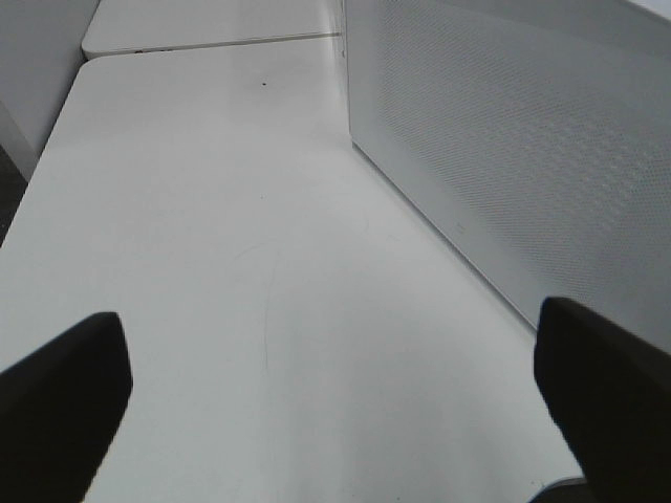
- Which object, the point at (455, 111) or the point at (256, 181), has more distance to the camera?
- The point at (256, 181)
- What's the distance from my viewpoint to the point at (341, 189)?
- 50.8 cm
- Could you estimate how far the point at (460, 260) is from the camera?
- 44.0 cm
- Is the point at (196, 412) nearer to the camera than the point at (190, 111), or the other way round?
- The point at (196, 412)
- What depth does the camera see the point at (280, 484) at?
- 33.1 cm
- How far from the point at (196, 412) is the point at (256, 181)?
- 23.6 cm
